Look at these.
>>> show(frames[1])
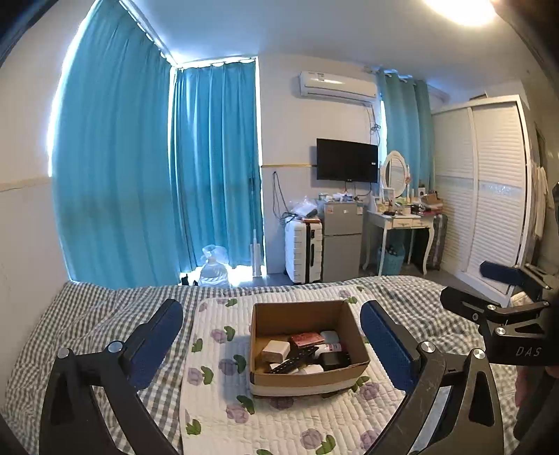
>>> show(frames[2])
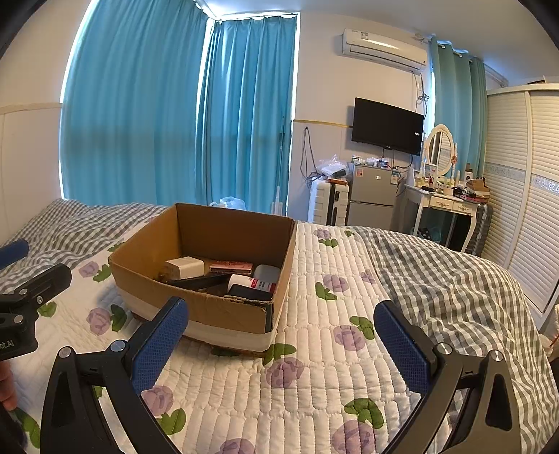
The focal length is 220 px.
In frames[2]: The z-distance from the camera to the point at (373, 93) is 1.722 m.
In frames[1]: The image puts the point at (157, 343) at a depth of 0.073 m.
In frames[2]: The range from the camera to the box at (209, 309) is 0.203 m.
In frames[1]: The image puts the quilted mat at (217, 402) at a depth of 0.305 m.
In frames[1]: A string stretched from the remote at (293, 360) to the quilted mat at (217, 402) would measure 0.176 m.
